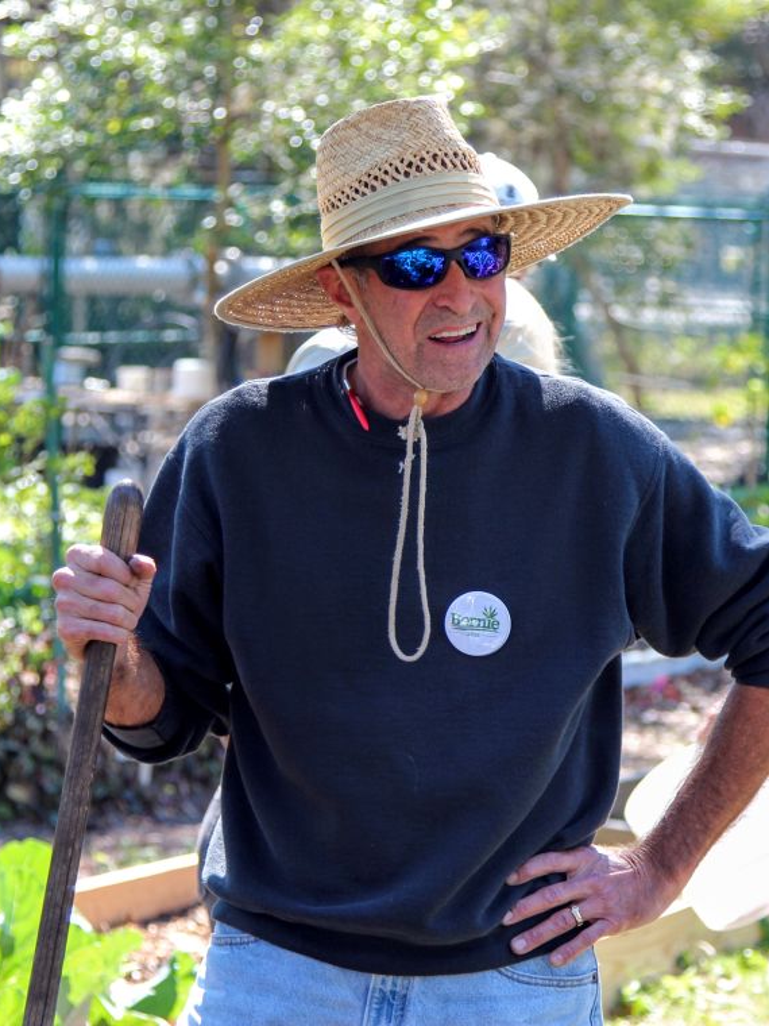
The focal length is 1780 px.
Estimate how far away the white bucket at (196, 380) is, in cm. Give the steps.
Opposite edges: (171, 380), (215, 380)
Physical size ≈ 22.4 cm
Size in the image = 215 - 171 = 44 px
Distance = focal length * physical size / size in the image = 1780 * 22.4 / 44 = 906.2 cm
